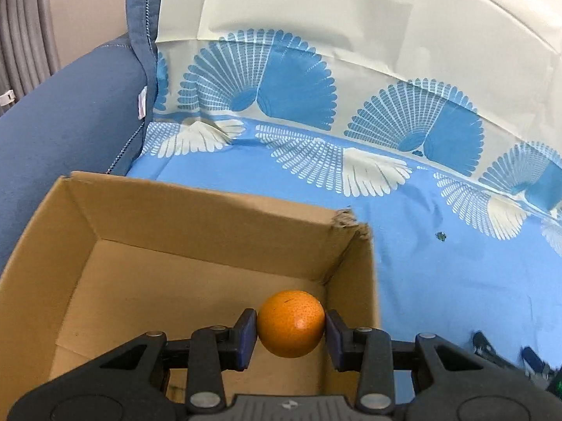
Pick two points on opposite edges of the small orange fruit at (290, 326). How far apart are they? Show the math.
True size ~ 3.3 cm
Endpoints: (290, 290), (290, 357)
Apparent size = 357 - 290 = 67 px
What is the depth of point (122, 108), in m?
0.339
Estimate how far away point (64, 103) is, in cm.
25.1
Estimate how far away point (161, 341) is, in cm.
8.7
